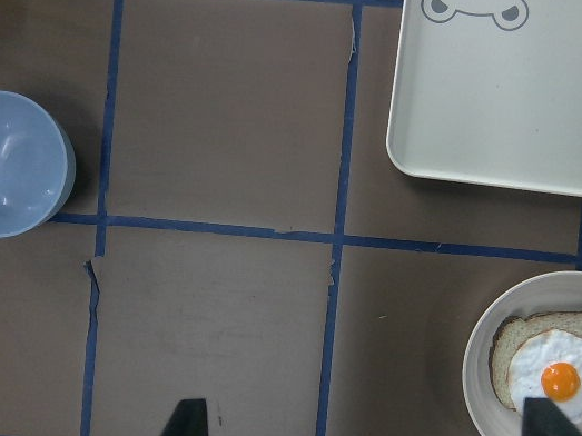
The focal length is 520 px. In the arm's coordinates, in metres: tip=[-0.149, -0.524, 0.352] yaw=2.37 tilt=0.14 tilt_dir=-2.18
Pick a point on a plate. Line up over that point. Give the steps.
Plate: at (563, 290)
Where the gripper would land: (344, 293)
Gap right in the picture: about 0.211 m
Gap up in the picture: about 0.001 m
Picture right, in the arm's axes = (cos(yaw), sin(yaw)) = (cos(2.37), sin(2.37)) = (-0.717, 0.697)
Picture up, in the arm's axes = (-sin(yaw), cos(yaw)) = (-0.697, -0.717)
Move = gap right * picture right + gap up * picture up = 0.211 * (-0.717, 0.697) + 0.001 * (-0.697, -0.717) = (-0.152, 0.146) m
New position = tip + move = (-0.149, -0.524) + (-0.152, 0.146) = (-0.301, -0.378) m
Distance to move = sqrt((-0.152)^2 + 0.146^2) = 0.211 m
Lined up before the move (within 0.02 m)? 0.211 >= 0.02, so no
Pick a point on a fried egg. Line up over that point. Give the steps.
Fried egg: at (555, 366)
Where the gripper would land: (344, 293)
Gap right in the picture: about 0.196 m
Gap up in the picture: about -0.068 m
Picture right, in the arm's axes = (cos(yaw), sin(yaw)) = (cos(2.37), sin(2.37)) = (-0.717, 0.697)
Picture up, in the arm's axes = (-sin(yaw), cos(yaw)) = (-0.697, -0.717)
Move = gap right * picture right + gap up * picture up = 0.196 * (-0.717, 0.697) + (-0.068) * (-0.697, -0.717) = (-0.093, 0.185) m
New position = tip + move = (-0.149, -0.524) + (-0.093, 0.185) = (-0.242, -0.339) m
Distance to move = sqrt((-0.093)^2 + 0.185^2) = 0.207 m
Lined up before the move (within 0.02 m)? 0.207 >= 0.02, so no
